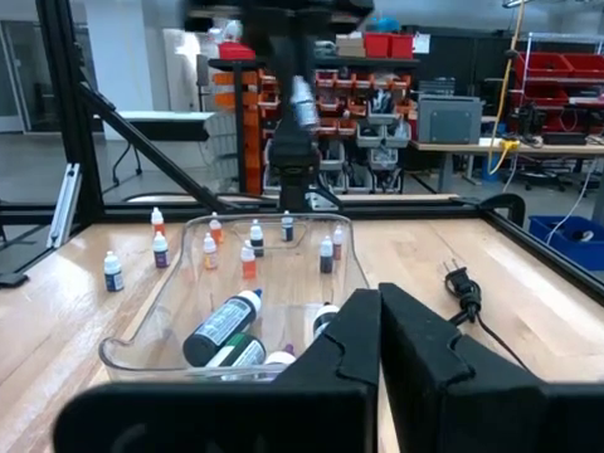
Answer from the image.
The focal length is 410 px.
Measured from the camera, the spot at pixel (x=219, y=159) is 272 cm away.
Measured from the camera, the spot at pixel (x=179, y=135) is 372 cm away.
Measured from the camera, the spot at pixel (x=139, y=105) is 451 cm away.
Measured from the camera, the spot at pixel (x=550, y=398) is 3 cm away.
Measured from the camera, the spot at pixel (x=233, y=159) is 268 cm away.
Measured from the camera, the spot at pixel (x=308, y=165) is 72 cm away.
